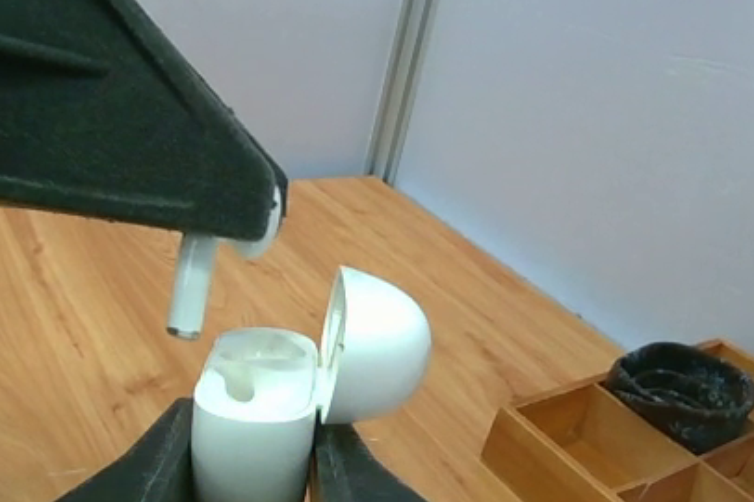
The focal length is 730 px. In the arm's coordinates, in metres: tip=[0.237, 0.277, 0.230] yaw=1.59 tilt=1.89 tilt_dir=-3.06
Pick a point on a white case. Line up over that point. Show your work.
White case: pixel (253, 411)
Where the gripper would land: (256, 417)
Offset right in the picture ≈ -0.002 m
Offset up in the picture ≈ -0.026 m
Picture right, in the arm's axes = (cos(yaw), sin(yaw)) = (cos(1.59), sin(1.59)) = (-0.019, 1.000)
Picture up, in the arm's axes = (-sin(yaw), cos(yaw)) = (-1.000, -0.019)
Move = offset right × picture right + offset up × picture up = -0.002 × (-0.019, 1.000) + (-0.026) × (-1.000, -0.019) = (0.026, -0.002) m
Target = tip + move = (0.237, 0.277) + (0.026, -0.002) = (0.263, 0.275) m
Distance to move = √(0.026² + (-0.002)²) = 0.026 m
Lined up before the move (within 0.02 m)? 0.026 ≥ 0.02, so no
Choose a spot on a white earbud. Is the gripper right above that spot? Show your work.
White earbud: pixel (188, 287)
Where the gripper would land: (256, 417)
Offset right in the picture ≈ -0.016 m
Offset up in the picture ≈ -0.008 m (measured parallel to the ground, though from here the point appears above the landing spot)
Picture right, in the arm's axes = (cos(yaw), sin(yaw)) = (cos(1.59), sin(1.59)) = (-0.019, 1.000)
Picture up, in the arm's axes = (-sin(yaw), cos(yaw)) = (-1.000, -0.019)
Move = offset right × picture right + offset up × picture up = -0.016 × (-0.019, 1.000) + (-0.008) × (-1.000, -0.019) = (0.008, -0.016) m
Target = tip + move = (0.237, 0.277) + (0.008, -0.016) = (0.245, 0.261) m
Distance to move = √(0.008² + (-0.016)²) = 0.018 m
Lined up (within 0.02 m)? 0.018 < 0.02, so yes
